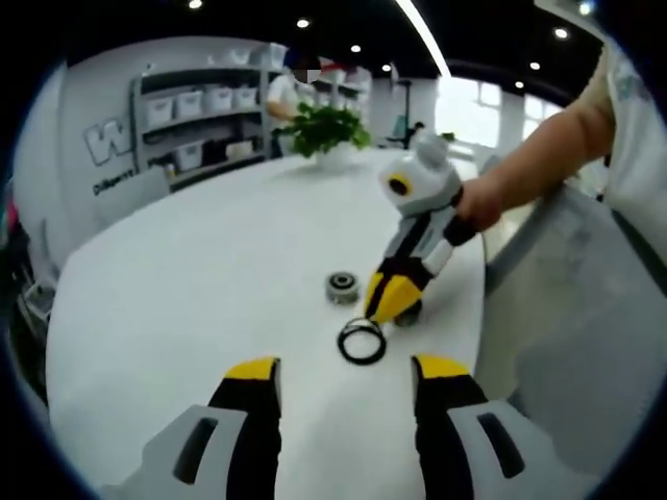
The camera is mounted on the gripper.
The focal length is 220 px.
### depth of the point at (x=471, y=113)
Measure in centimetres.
359.9 cm, roughly.

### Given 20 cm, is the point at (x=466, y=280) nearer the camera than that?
Nope.

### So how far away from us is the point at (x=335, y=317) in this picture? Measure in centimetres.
The depth is 24.3 cm.

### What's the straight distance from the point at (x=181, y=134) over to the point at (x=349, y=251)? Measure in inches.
About 102.8 in, straight-line.

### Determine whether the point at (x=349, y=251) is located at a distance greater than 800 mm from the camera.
Nope.

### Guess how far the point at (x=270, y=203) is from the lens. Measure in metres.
0.561 m from the camera.

